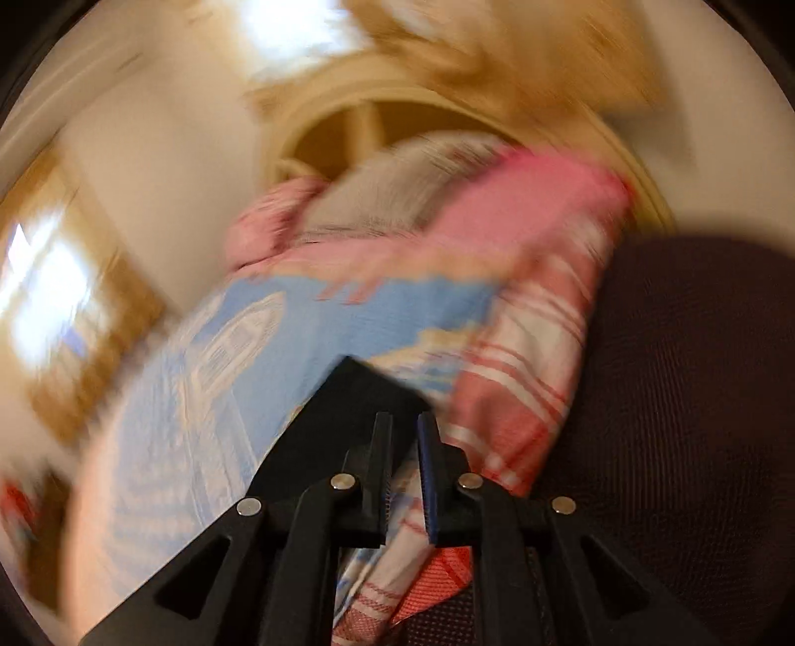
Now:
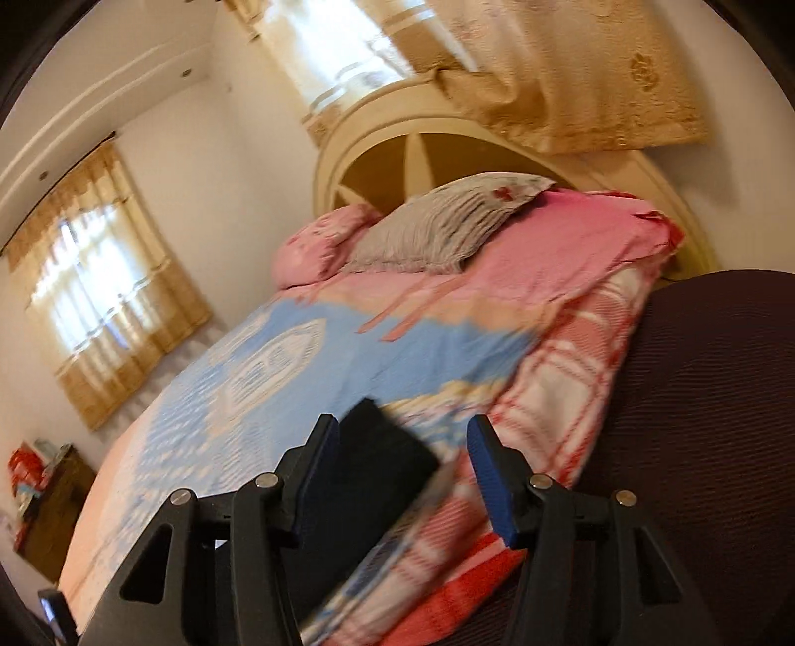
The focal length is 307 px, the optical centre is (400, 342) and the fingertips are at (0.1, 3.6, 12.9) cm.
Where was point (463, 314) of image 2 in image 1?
[428, 270]
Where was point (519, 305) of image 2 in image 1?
[485, 255]
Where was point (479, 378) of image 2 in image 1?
[455, 326]
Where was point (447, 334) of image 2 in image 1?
[414, 289]
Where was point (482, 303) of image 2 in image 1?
[446, 258]
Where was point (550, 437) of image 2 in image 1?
[534, 374]
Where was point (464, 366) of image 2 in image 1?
[438, 317]
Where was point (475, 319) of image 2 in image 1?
[441, 273]
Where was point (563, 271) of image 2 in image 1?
[523, 221]
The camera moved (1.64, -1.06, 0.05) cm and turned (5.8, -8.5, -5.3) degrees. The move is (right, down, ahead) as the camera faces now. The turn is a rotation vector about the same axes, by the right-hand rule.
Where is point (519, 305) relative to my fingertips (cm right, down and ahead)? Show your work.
In image 1: (485, 255)
Lens distortion: too large to triangulate
Depth ≈ 27.3 cm
Right of the camera ≈ 11.2 cm
Down from the camera ≈ -3.5 cm
From the fingertips = (right, down, depth) - fingertips = (11.2, -3.5, 27.3) - (0.1, 3.6, 12.9) = (11.1, -7.1, 14.4) cm
Between the fingers? no
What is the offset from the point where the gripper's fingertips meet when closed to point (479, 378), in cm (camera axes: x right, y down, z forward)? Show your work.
In image 1: (455, 326)
Lens distortion: too large to triangulate
Depth ≈ 22.3 cm
Right of the camera ≈ 5.9 cm
Down from the camera ≈ 2.7 cm
From the fingertips = (right, down, depth) - fingertips = (5.9, 2.7, 22.3) - (0.1, 3.6, 12.9) = (5.8, -0.9, 9.4) cm
Between the fingers? no
